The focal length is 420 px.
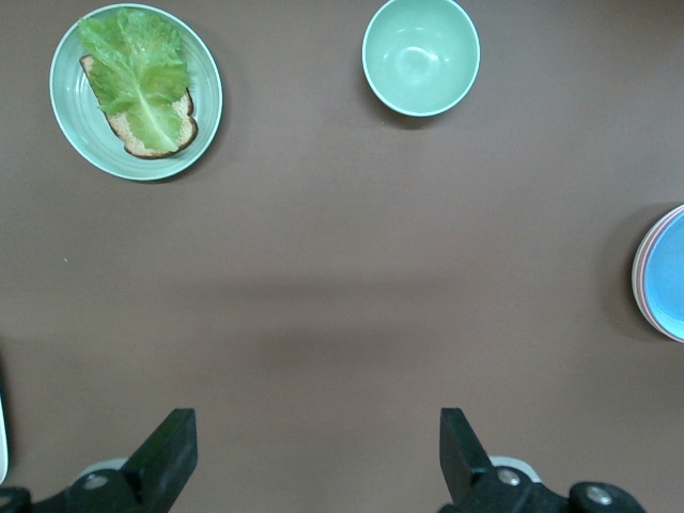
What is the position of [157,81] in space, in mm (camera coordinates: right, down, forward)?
(-220, -210, 481)

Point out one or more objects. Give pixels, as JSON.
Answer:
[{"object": "blue plate", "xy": [669, 271]}]

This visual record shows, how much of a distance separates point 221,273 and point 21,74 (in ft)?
1.113

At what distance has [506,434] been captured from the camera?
0.603m

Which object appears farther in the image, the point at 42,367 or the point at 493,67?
the point at 42,367

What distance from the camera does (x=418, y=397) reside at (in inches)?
23.14

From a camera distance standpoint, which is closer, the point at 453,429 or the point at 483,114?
the point at 453,429

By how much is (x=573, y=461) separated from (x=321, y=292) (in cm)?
45.7

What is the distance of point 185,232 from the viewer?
53.9cm

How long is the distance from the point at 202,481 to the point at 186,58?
574mm

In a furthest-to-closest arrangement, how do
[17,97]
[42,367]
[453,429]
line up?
[42,367], [17,97], [453,429]

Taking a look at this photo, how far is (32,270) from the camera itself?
1.770 ft

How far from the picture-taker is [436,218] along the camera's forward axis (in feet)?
1.803

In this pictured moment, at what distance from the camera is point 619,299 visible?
57.8cm

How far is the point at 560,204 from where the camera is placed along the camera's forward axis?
0.553 metres

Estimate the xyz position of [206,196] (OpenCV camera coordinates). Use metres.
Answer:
(-0.179, -0.084, 0.533)

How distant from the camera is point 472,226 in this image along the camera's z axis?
1.814 feet

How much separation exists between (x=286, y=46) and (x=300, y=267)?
27.8cm
